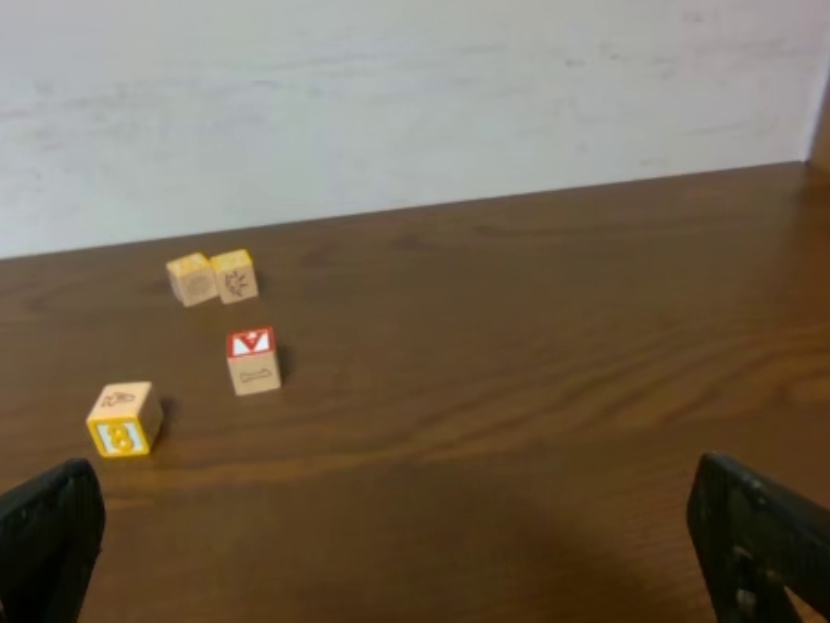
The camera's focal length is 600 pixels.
lateral correction for the block at pixel (125, 418):
left
fingertip plane to the block at pixel (125, 418) (metres):
0.20
